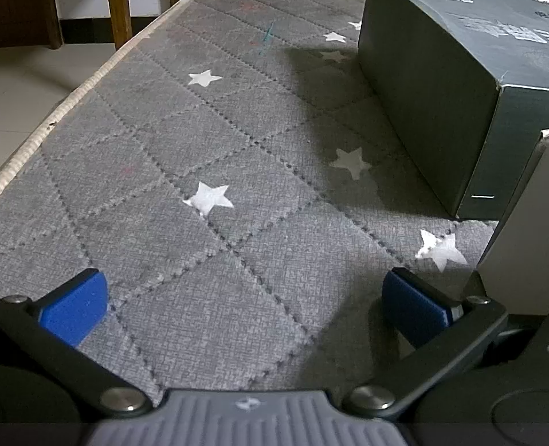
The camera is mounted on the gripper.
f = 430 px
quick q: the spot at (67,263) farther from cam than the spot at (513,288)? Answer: yes
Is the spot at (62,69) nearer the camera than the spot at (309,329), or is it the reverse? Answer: spot at (309,329)
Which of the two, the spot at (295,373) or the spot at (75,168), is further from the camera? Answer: spot at (75,168)
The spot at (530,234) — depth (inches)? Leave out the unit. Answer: 5.1
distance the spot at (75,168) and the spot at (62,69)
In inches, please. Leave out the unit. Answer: 75.5
